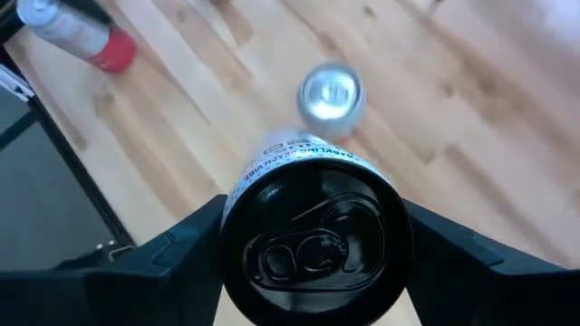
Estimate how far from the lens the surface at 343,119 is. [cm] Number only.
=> 26.5
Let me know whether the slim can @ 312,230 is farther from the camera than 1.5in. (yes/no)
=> Yes.
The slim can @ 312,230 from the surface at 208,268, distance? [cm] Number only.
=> 2.9
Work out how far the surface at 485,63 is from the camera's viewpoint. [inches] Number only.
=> 14.3
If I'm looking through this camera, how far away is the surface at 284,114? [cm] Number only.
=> 39.6
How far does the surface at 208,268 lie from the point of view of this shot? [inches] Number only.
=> 3.1
